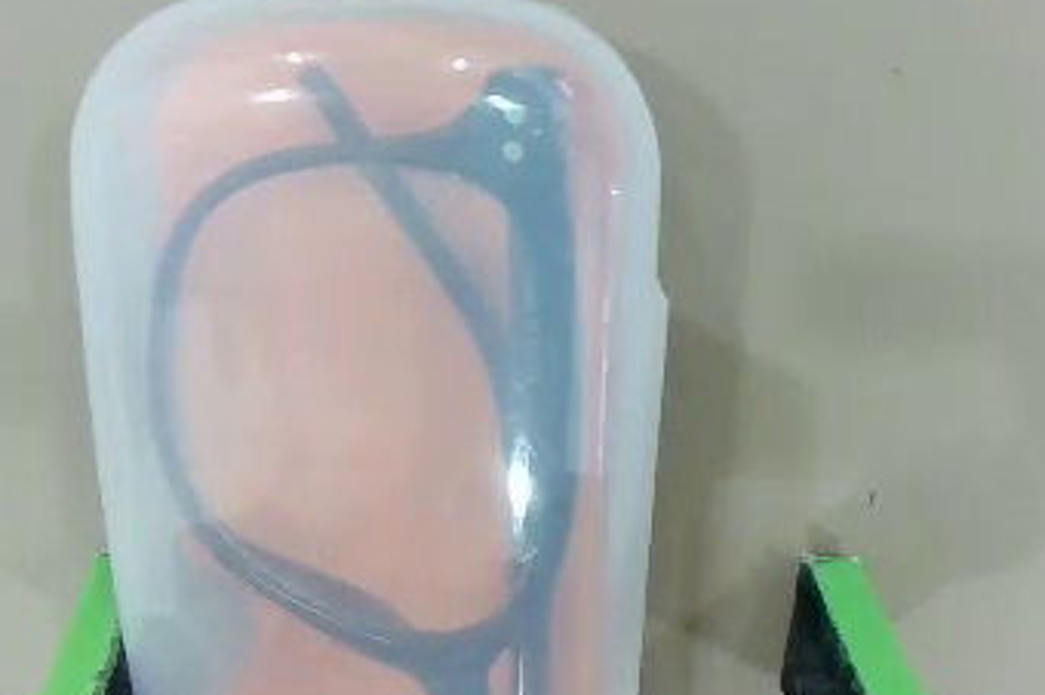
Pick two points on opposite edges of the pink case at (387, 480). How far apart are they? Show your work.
Physical size ≈ 6.2 cm
Opposite edges: (102, 505), (653, 457)
Apparent size = √((653 − 102)² + (505 − 457)²) = 553 px
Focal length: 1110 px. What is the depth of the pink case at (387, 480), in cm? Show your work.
Distance from the camera = focal length × physical size ÷ apparent size = 1110 × 6.2 ÷ 553 = 12.4 cm
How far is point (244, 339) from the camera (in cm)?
11.4
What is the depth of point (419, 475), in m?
0.119
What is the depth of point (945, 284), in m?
0.138
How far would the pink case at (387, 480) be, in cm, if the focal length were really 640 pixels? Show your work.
Distance from the camera = focal length × physical size ÷ apparent size = 640 × 6.2 ÷ 553 = 7.2 cm
